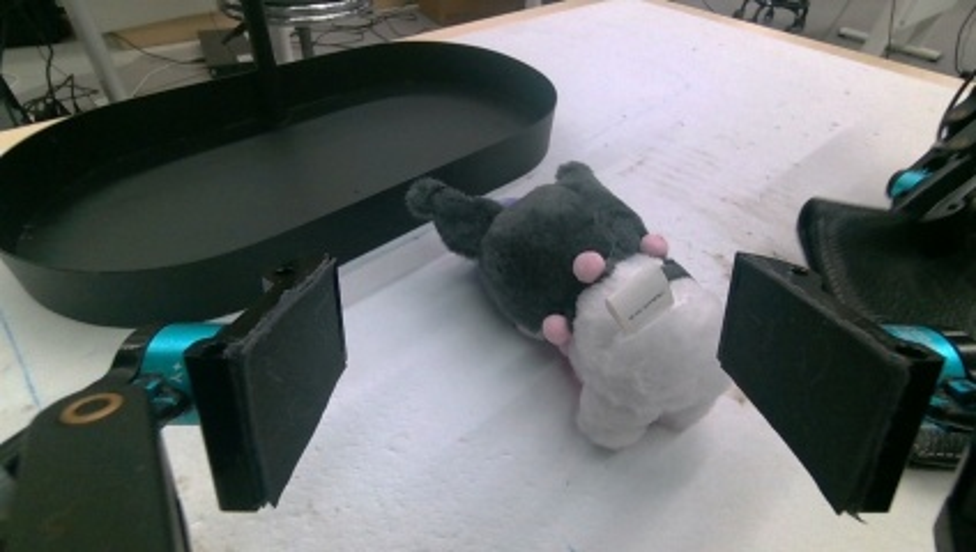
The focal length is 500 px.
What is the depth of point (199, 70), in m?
1.745
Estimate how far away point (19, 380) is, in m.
0.171
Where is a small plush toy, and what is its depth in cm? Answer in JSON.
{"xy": [588, 286], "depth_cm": 16.5}
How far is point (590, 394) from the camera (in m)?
0.157
